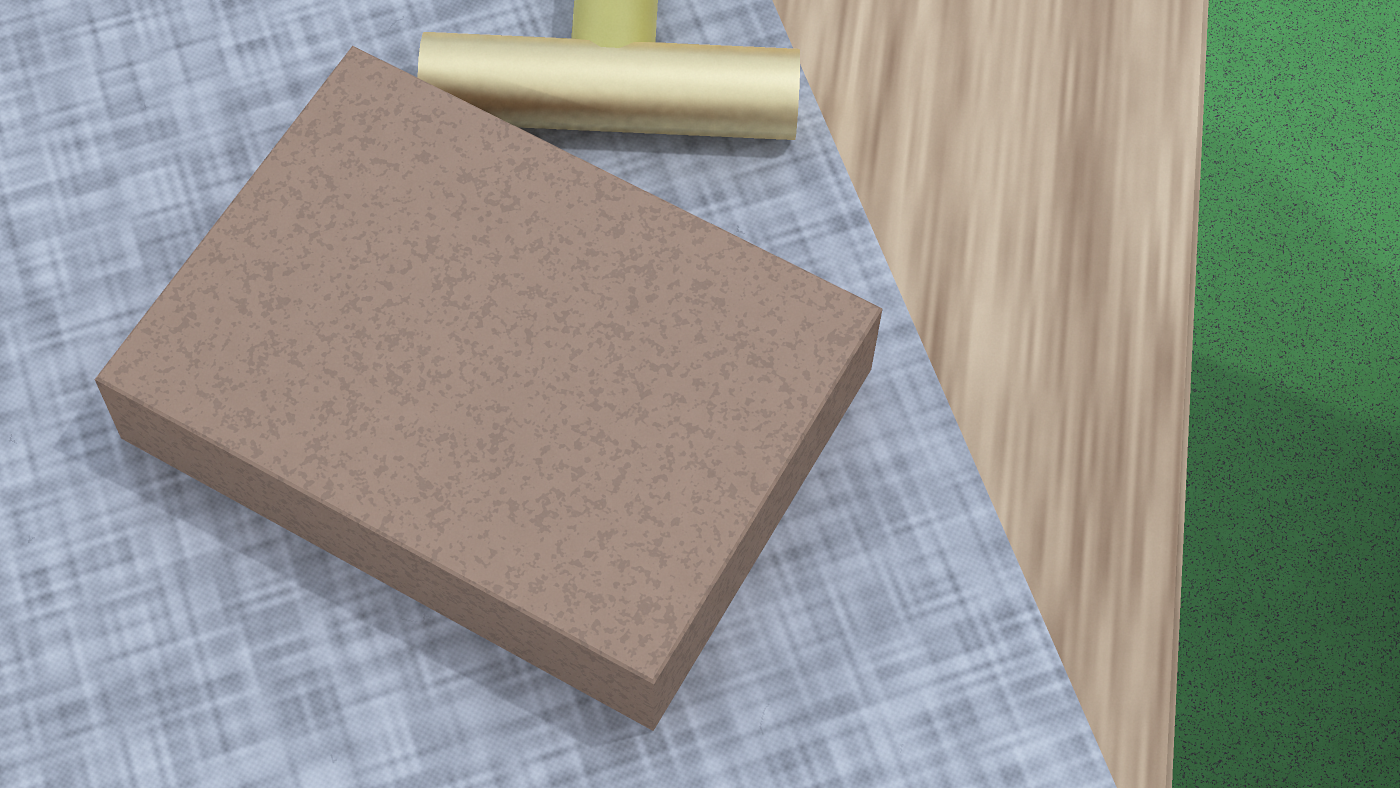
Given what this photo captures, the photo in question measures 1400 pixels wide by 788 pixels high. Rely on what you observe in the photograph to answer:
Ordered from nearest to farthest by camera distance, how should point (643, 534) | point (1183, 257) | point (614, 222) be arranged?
point (643, 534), point (614, 222), point (1183, 257)

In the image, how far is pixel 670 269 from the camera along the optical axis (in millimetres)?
642

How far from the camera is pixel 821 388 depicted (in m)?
0.626

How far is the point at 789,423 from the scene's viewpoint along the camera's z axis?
0.621 metres

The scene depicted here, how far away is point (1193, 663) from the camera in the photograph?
150.0 cm

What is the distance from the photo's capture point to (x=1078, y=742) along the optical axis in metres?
0.622

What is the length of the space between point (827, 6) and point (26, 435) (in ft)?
0.887

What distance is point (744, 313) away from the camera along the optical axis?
636 mm

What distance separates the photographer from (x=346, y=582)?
638 mm

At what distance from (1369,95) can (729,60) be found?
44.22 inches

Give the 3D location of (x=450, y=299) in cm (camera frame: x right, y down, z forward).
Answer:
(-6.7, -2.5, 63.6)

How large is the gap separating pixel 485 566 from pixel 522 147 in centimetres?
12.6

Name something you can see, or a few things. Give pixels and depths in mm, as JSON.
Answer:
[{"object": "box", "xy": [496, 380], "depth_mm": 625}]

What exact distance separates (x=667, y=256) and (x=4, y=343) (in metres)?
0.190

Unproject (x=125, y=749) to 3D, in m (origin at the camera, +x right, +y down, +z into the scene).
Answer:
(-0.149, 0.092, 0.616)

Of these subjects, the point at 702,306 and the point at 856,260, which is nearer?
the point at 702,306

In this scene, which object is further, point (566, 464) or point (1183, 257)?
point (1183, 257)

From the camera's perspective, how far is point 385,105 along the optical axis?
2.177 ft
